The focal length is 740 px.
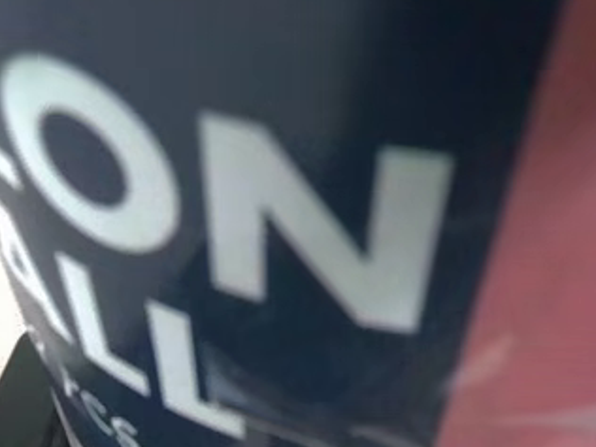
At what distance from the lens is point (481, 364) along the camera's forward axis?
0.046m

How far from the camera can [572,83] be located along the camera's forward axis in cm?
3.6

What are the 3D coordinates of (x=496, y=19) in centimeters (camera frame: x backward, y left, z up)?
(-3.5, -0.9, 0.9)

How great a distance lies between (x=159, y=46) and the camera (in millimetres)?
38

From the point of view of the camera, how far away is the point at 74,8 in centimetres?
3.8

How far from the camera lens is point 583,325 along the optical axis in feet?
0.144

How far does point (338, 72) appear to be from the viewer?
36mm

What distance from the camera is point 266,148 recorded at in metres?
0.039

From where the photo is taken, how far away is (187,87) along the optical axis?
0.126 feet

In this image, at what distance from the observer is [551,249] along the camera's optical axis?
0.134 feet

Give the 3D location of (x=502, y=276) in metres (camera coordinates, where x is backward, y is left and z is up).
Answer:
(-0.042, -0.012, -0.003)
